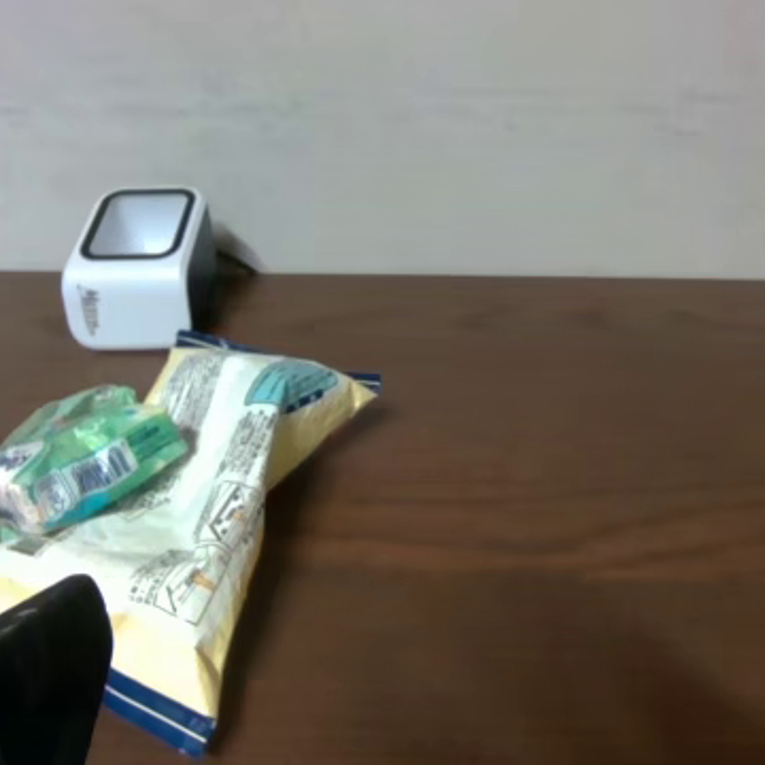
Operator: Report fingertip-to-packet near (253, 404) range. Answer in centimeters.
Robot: ~25.0 cm.
